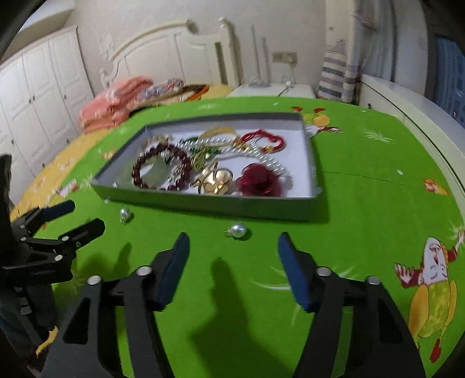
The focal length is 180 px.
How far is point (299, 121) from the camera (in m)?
0.246
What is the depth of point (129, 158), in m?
0.276
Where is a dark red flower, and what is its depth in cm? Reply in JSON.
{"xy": [257, 180], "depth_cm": 16.9}
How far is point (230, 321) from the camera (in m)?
0.104
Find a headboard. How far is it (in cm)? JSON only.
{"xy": [162, 53], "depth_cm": 107.1}
